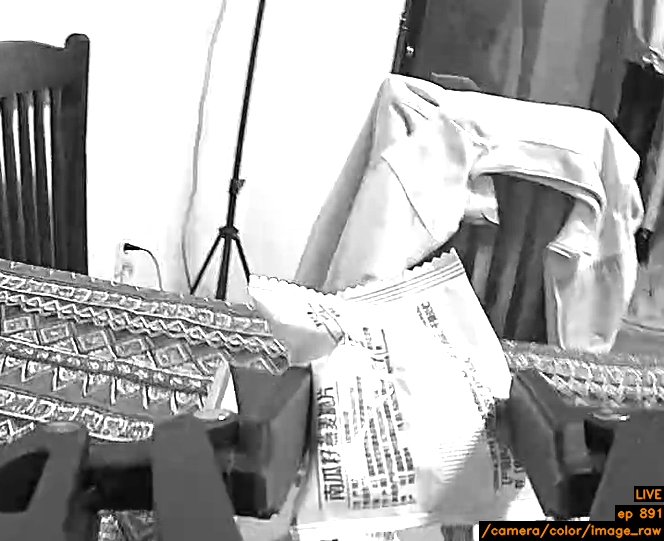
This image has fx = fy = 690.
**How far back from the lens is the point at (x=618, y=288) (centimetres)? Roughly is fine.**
122 cm.

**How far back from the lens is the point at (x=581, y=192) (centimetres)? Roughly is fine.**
117 cm.

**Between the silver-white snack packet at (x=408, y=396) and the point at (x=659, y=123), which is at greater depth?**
The point at (x=659, y=123).

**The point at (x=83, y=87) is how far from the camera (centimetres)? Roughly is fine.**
110 cm.

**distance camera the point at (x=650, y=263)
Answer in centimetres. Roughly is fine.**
354 cm.

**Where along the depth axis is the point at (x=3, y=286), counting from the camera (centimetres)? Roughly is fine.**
64 cm.

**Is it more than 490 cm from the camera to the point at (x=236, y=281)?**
Nope.

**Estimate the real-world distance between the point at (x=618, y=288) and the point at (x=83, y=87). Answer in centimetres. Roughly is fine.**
103 cm.

